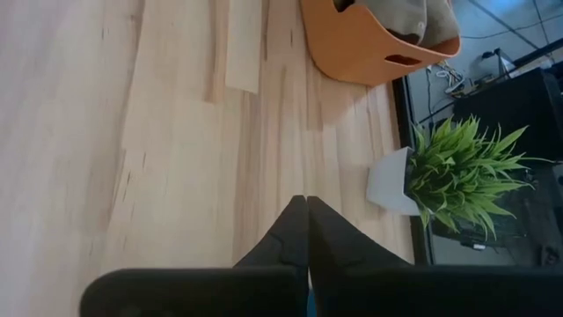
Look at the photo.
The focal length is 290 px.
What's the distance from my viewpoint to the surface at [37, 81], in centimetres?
23.7 centimetres
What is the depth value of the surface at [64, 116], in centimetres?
24.0 centimetres
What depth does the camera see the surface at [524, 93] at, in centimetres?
185.2 centimetres
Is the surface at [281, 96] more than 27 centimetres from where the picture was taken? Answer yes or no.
Yes
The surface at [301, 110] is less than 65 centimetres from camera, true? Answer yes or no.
Yes
